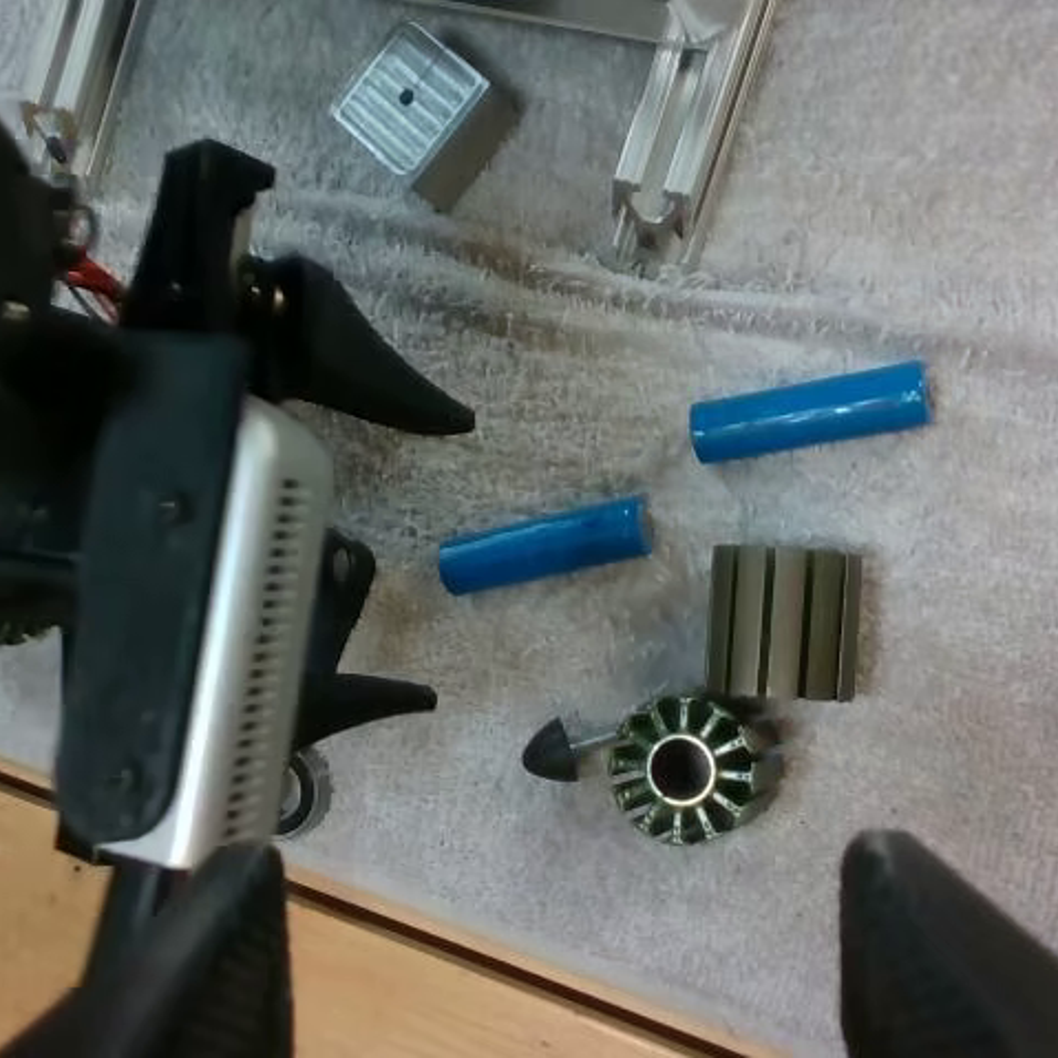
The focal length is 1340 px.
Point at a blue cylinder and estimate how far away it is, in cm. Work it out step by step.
Position in the image: (875, 400)
Edge pixels: (691, 437), (927, 391)
Size in pixels = √((927 - 691)² + (437 - 391)²) = 240 px
Real size ≈ 6.5 cm
Distance from the camera = focal length · real size / size in pixels = 1340 · 6.5 / 240 = 36.3 cm
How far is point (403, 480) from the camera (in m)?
0.435
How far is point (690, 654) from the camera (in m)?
0.396
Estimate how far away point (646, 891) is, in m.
0.396
